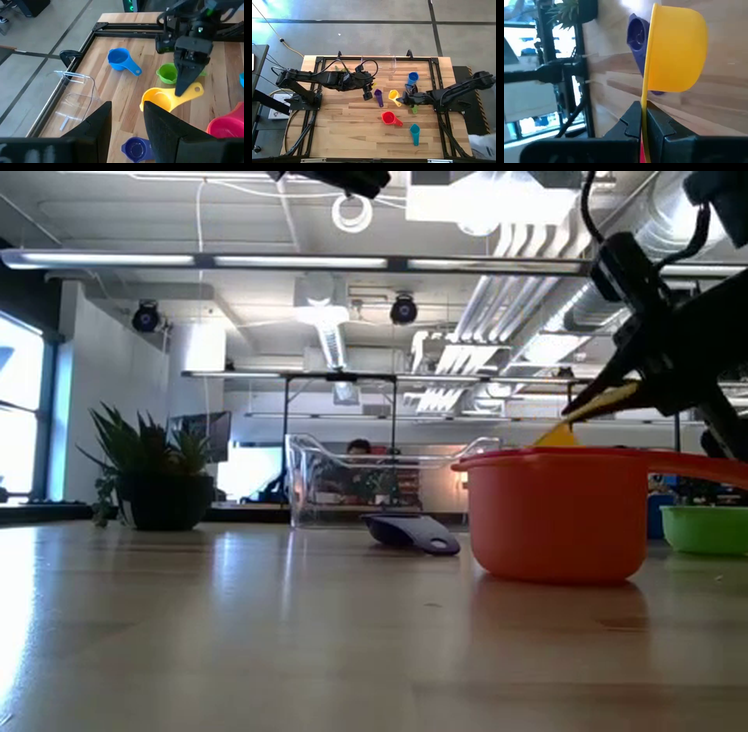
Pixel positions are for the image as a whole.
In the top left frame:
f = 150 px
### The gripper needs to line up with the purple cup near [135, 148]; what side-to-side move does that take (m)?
Right: 0.037 m.

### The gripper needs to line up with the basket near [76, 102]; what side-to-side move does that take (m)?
Left: 0.141 m.

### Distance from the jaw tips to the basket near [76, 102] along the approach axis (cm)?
Approximately 33.8 cm.

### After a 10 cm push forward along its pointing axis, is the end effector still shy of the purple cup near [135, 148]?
Yes.

